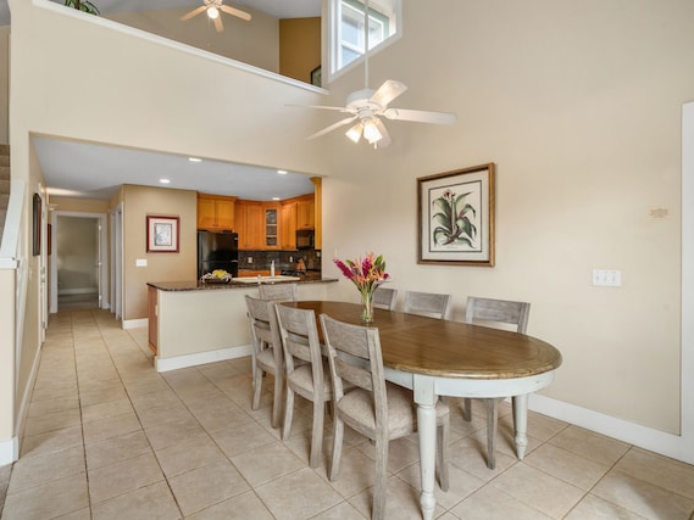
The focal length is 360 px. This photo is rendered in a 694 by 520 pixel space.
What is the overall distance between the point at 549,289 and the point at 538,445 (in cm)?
108

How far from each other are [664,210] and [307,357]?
230 centimetres

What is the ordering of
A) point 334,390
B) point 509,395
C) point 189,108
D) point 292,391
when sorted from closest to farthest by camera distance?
point 509,395 < point 334,390 < point 292,391 < point 189,108

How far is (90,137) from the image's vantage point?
3137 mm

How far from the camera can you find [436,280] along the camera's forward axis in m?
3.50

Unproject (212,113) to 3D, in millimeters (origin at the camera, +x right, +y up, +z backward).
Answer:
(-1466, 1593, -3837)

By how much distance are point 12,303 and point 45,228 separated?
158 inches

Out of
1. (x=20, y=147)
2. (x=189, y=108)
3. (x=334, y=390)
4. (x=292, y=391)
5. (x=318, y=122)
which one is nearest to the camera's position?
(x=334, y=390)

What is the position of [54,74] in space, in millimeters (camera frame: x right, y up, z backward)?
(-2512, 1589, -2967)

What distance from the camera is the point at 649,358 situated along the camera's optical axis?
231 cm

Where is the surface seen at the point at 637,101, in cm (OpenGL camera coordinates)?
(181, 100, -232)

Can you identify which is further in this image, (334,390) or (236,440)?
(236,440)

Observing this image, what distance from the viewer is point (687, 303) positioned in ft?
7.06

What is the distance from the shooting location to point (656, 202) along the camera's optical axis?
2251 millimetres

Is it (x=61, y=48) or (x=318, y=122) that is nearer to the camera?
(x=61, y=48)

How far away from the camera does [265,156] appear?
421 centimetres

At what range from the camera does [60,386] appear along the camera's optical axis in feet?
10.3

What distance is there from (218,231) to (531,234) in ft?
17.1

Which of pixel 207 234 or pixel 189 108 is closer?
pixel 189 108

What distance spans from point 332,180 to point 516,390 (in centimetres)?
376

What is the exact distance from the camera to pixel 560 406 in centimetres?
270

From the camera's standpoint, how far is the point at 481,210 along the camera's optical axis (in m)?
3.09

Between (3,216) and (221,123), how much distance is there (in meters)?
2.14
